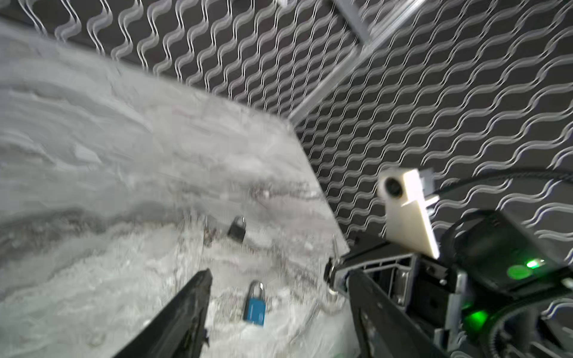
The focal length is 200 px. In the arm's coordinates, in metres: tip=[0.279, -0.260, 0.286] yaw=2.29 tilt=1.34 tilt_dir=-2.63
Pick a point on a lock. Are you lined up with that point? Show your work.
Lock: at (255, 307)
Going straight down, the gripper lands at: (125, 349)
Error right in the image ≈ 0.171 m
Error up in the image ≈ 0.060 m
Image right, in the arm's axes = (cos(yaw), sin(yaw)) = (cos(2.29), sin(2.29)) = (-0.659, 0.752)
Image up, in the arm's axes = (-sin(yaw), cos(yaw)) = (-0.752, -0.659)
Move = error right × image right + error up × image up = 0.171 × (-0.659, 0.752) + 0.060 × (-0.752, -0.659) = (-0.158, 0.089) m
Target = tip + move = (0.279, -0.260) + (-0.158, 0.089) = (0.121, -0.171) m
Length of the move = √((-0.158)² + 0.089²) = 0.181 m
Lined up (within 0.02 m)? 0.181 ≥ 0.02, so no
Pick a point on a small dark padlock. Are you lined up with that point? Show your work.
Small dark padlock: at (237, 228)
Going straight down, the gripper lands at: (125, 349)
Error right in the image ≈ 0.112 m
Error up in the image ≈ 0.184 m
Image right, in the arm's axes = (cos(yaw), sin(yaw)) = (cos(2.29), sin(2.29)) = (-0.659, 0.752)
Image up, in the arm's axes = (-sin(yaw), cos(yaw)) = (-0.752, -0.659)
Move = error right × image right + error up × image up = 0.112 × (-0.659, 0.752) + 0.184 × (-0.752, -0.659) = (-0.212, -0.037) m
Target = tip + move = (0.279, -0.260) + (-0.212, -0.037) = (0.067, -0.297) m
Length of the move = √((-0.212)² + (-0.037)²) = 0.215 m
Lined up (within 0.02 m)? 0.215 ≥ 0.02, so no
